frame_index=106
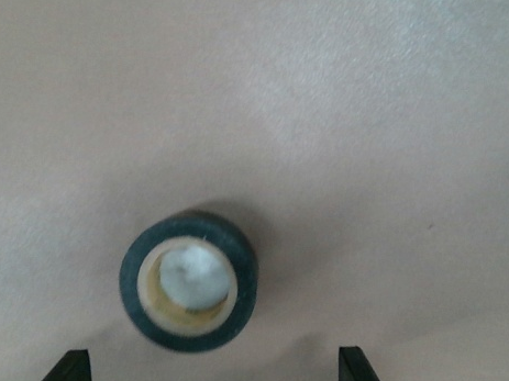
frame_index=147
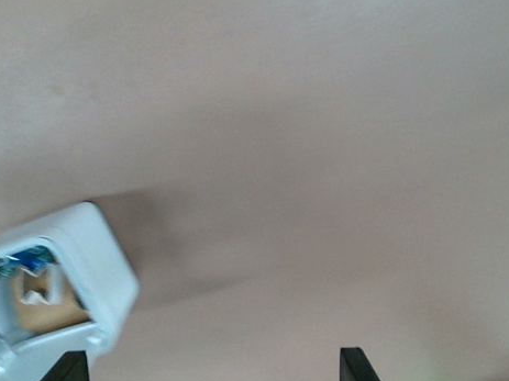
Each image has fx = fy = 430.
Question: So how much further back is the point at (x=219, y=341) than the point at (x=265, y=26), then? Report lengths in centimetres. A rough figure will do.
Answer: 14 centimetres

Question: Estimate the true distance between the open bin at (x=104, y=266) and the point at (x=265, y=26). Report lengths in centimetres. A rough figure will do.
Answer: 31 centimetres

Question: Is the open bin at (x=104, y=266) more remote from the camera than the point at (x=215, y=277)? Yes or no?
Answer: no

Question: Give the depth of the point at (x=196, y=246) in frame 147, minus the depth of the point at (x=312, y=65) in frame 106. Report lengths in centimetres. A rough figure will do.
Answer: 38 centimetres

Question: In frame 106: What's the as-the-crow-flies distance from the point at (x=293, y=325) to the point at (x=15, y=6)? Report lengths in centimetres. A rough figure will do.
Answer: 17 centimetres

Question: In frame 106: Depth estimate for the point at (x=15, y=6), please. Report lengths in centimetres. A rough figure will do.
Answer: 17 centimetres

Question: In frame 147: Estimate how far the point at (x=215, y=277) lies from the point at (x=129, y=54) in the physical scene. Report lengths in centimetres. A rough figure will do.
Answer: 29 centimetres

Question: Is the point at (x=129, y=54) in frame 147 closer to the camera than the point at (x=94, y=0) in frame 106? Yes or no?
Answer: no

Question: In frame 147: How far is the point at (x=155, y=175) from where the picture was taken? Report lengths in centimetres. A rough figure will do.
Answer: 51 centimetres

